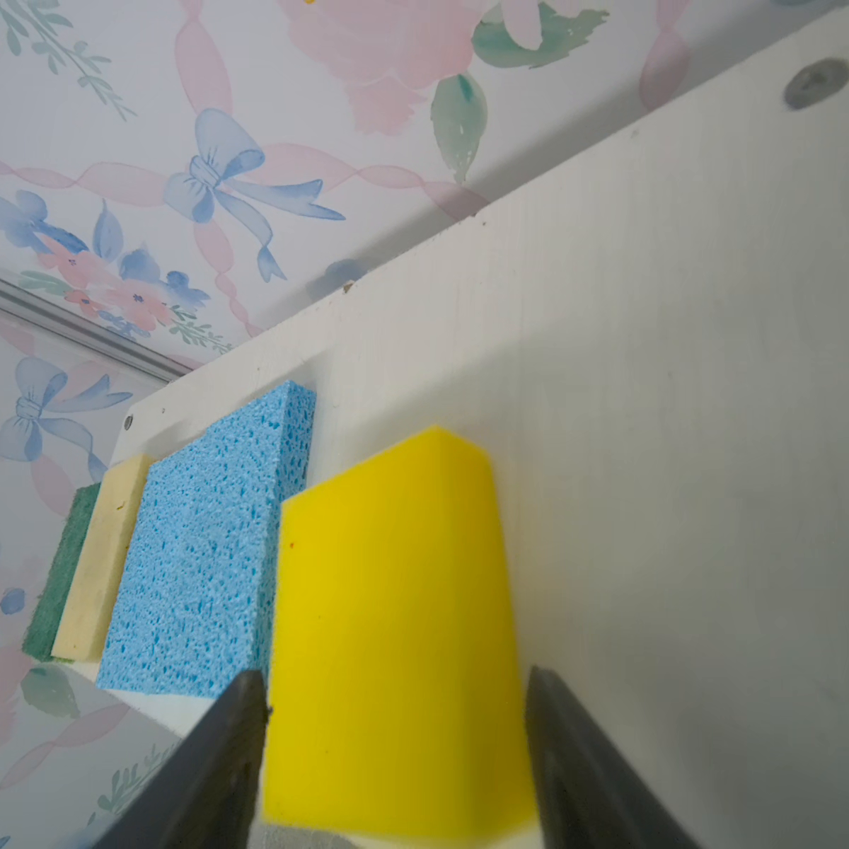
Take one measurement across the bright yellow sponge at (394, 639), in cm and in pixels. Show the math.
Real size ≈ 6.8 cm
Endpoints: (272, 652), (513, 627)
Apparent size = √((513 − 272)² + (652 − 627)²) = 242 px
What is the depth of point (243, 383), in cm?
28.4
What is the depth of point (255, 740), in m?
0.087
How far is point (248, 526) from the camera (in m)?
0.199
